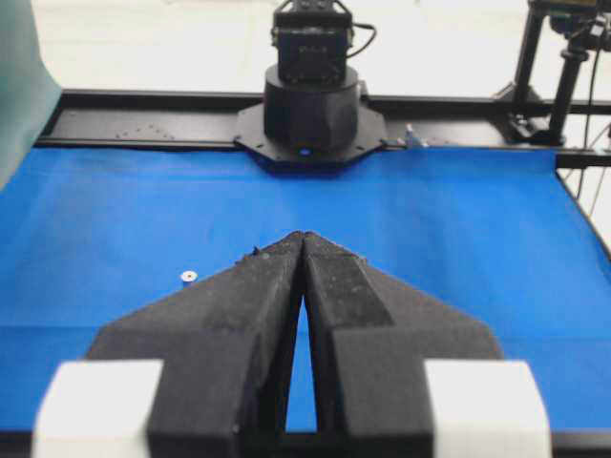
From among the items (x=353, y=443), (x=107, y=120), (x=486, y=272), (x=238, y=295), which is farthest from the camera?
(x=107, y=120)

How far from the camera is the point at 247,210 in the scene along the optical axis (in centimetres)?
65.1

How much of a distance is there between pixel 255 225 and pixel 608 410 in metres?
0.356

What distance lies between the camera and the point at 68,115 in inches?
32.34

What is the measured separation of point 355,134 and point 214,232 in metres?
0.244

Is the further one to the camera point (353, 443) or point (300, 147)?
point (300, 147)

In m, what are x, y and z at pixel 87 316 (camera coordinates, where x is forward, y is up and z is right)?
(0.510, -0.077, -0.174)

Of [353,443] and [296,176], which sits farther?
[296,176]

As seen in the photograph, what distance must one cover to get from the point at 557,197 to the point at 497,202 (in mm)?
77

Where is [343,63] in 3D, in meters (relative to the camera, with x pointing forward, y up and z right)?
(0.691, 0.184, 0.055)

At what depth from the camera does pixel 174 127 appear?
0.804 m

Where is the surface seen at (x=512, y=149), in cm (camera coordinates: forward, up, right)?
(76.5, 9.6, 27.5)

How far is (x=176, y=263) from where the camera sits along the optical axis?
0.573 m

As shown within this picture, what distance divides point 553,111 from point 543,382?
1.562 feet

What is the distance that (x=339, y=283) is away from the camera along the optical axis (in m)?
0.084

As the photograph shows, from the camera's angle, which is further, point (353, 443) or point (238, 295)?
point (238, 295)

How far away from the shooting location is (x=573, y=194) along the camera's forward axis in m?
0.720

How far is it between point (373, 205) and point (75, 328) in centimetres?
33.0

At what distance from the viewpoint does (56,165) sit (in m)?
0.705

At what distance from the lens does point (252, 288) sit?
81mm

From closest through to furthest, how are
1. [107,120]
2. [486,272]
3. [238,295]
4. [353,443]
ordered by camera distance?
[353,443] < [238,295] < [486,272] < [107,120]

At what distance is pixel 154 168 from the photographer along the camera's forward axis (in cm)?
71.3

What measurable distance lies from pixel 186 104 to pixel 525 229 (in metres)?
0.483
